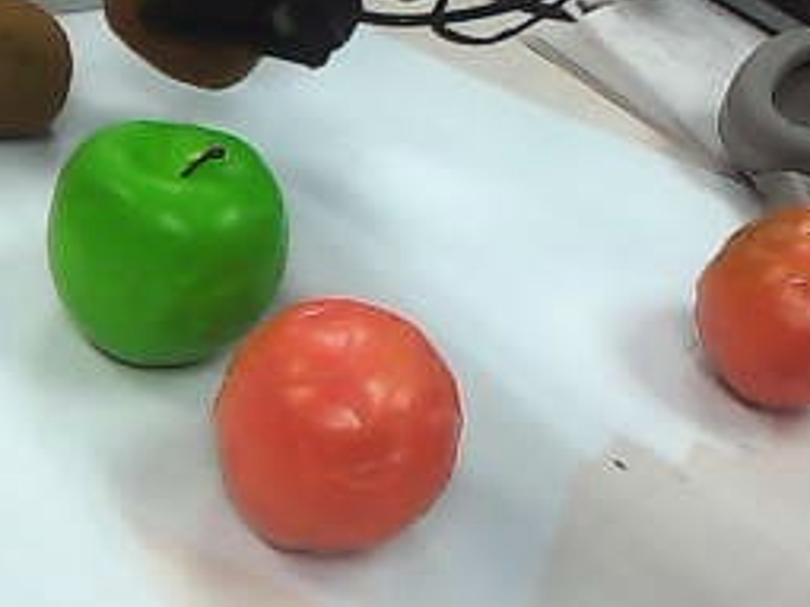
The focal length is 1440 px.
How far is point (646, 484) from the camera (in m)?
0.52
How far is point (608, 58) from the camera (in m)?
0.77
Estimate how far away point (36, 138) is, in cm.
57.9
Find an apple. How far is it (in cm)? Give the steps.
Location: (166, 211)
Edge pixels: (166, 125), (166, 363)
Size in pixels = 363 - 125 = 238 px
Physical size ≈ 7.9 cm
Distance = focal length * physical size / size in pixels = 1440 * 7.9 / 238 = 47.8 cm
